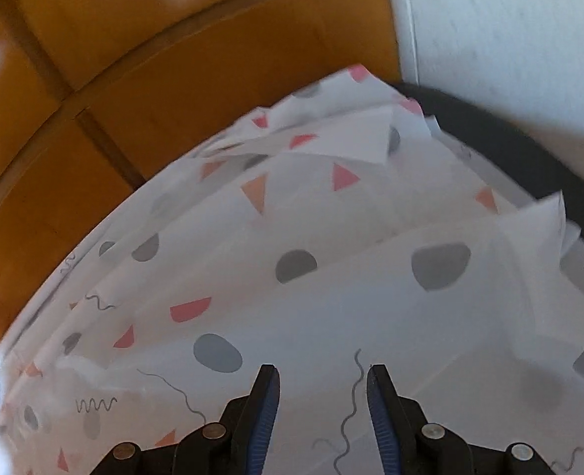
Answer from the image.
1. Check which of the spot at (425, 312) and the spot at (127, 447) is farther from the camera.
the spot at (425, 312)
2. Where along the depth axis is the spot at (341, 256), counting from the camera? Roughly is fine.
0.22 m
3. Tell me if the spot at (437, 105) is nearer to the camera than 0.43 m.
yes
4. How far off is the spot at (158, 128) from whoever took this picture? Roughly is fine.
0.30 m
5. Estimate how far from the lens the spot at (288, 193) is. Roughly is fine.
0.25 m
